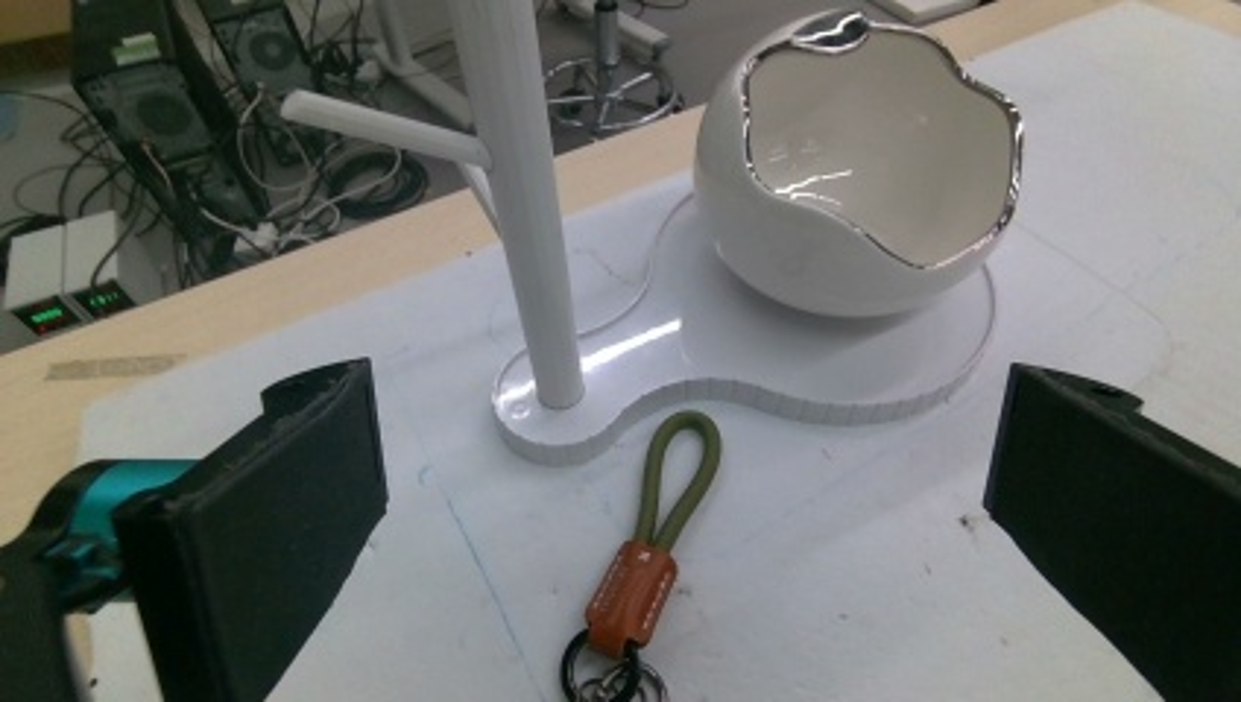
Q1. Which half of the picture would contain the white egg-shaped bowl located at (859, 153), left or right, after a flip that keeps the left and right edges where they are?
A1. Right

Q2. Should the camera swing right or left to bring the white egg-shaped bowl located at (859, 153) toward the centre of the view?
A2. Right

